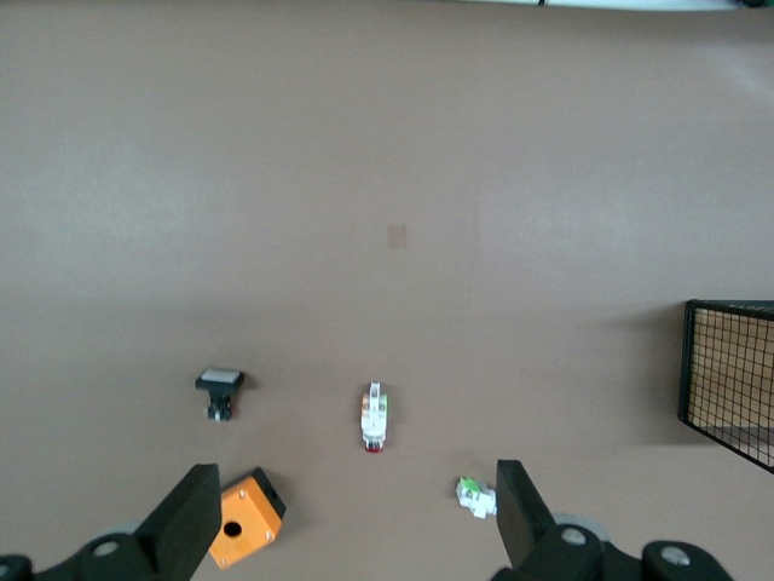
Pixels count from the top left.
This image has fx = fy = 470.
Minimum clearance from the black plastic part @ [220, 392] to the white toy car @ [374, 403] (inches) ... 5.9 in
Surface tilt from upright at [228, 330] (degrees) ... 90 degrees
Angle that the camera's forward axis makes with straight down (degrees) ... 5 degrees
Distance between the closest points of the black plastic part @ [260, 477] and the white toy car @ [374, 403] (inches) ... 5.4 in
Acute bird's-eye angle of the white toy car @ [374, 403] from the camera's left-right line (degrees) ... 90 degrees
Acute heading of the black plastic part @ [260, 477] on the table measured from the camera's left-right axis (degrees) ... 56 degrees
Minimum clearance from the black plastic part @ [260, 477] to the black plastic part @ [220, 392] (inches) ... 2.9 in
